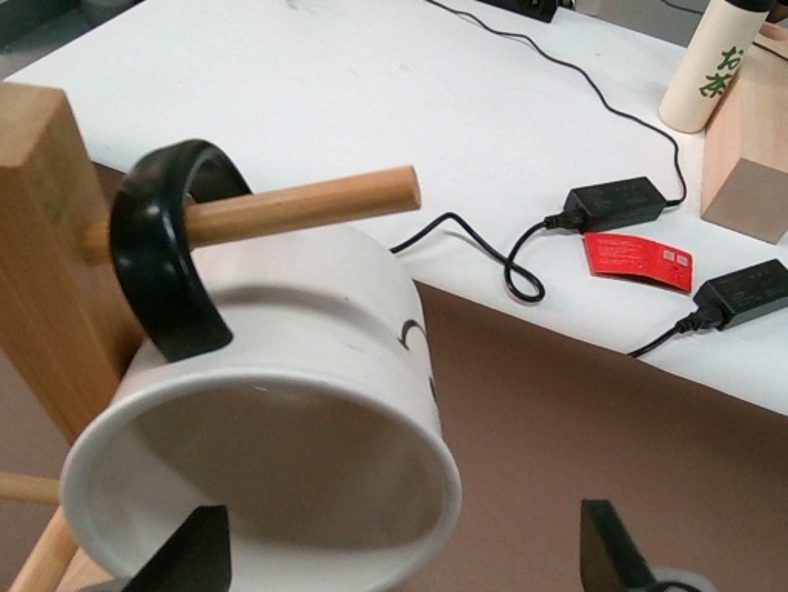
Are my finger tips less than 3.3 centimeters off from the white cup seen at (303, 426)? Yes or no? no
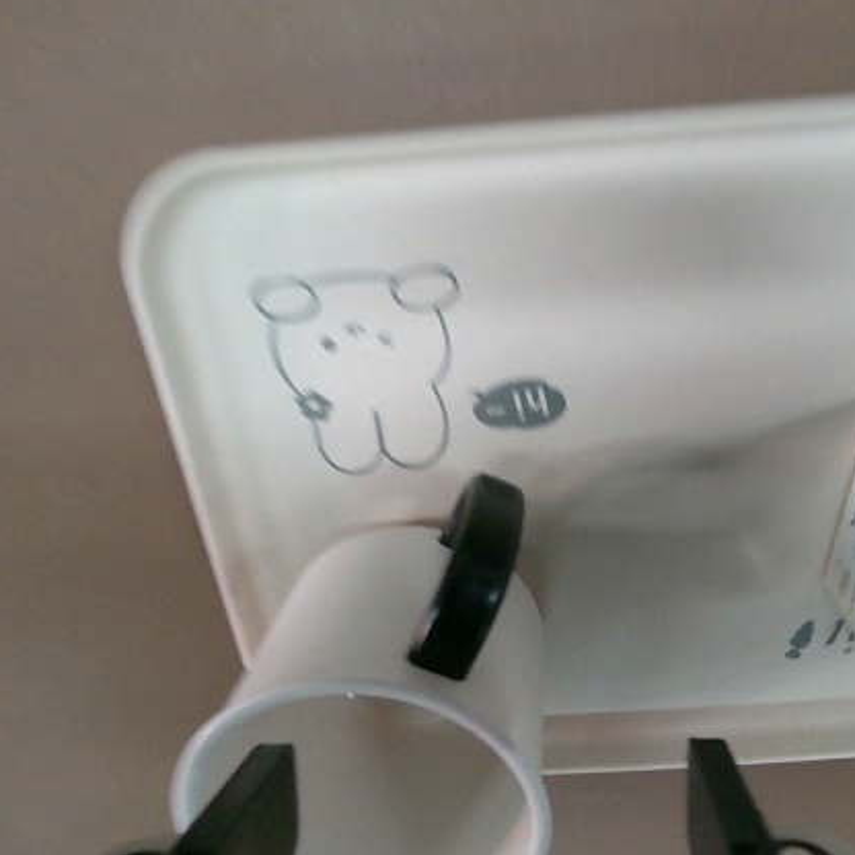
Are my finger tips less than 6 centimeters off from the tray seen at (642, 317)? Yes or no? no
